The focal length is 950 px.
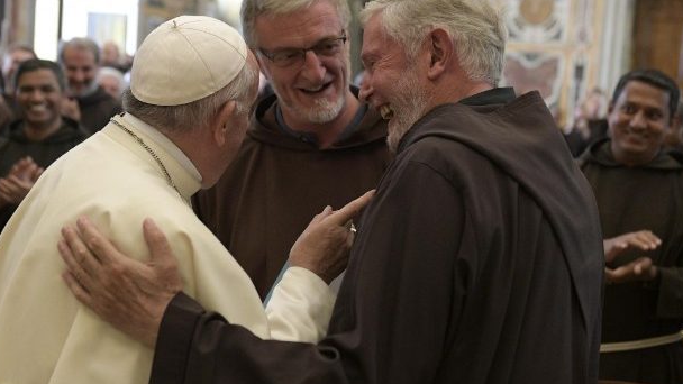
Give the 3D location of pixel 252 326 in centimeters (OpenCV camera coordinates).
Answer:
(-17, 26, 183)

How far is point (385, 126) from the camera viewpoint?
2.80m

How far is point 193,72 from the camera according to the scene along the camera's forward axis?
1.94 metres

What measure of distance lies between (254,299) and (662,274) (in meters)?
2.10

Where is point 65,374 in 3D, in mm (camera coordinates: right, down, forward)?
(-512, 339, 1760)

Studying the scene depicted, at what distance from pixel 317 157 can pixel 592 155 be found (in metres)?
1.75

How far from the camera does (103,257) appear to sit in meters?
1.74

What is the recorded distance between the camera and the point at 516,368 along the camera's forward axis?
69.5 inches

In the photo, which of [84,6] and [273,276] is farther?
[84,6]

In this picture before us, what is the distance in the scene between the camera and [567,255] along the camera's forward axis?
182cm

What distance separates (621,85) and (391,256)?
2627 millimetres

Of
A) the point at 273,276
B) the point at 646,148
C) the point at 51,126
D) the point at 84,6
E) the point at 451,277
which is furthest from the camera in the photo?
the point at 84,6

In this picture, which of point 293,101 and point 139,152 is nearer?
point 139,152

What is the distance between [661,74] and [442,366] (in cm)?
260

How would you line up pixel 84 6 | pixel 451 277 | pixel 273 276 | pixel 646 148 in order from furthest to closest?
pixel 84 6, pixel 646 148, pixel 273 276, pixel 451 277

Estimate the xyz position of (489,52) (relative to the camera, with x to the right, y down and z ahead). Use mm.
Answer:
(300, -284, 1921)

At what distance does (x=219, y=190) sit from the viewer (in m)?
2.85

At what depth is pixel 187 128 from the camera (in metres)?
1.98

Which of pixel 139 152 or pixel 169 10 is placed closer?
pixel 139 152

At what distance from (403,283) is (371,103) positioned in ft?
1.81

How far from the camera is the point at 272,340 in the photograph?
1.76m

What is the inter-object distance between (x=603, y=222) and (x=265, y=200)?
1.74 meters

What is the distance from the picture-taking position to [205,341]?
1721 mm
